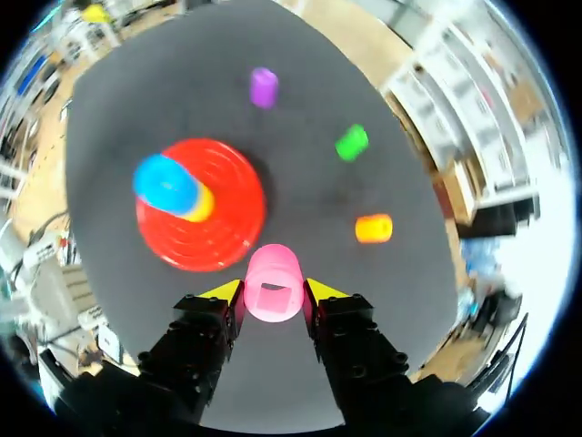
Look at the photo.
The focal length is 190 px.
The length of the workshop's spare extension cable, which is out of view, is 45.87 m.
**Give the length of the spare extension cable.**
45.87 m

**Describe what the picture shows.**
A gripper holds a pink cup over a dark grey table with a red plate, blue and yellow cups, and small purple, green and orange cylinders, in a cluttered room.

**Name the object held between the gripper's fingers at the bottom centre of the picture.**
a pink cup

**Is the point at (438, 144) or the point at (150, 337) the nearer one?**
point at (150, 337)

**Please report the distance between the lens and the pink cylinder located at (272, 279). Measure in inches.**
4.7

**How big is the depth gap between the point at (310, 82) and the point at (131, 175), in inches?**
2.3

**What distance is the point at (374, 286) from the camera at, in inches?**
10.6

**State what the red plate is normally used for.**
serving or holding food

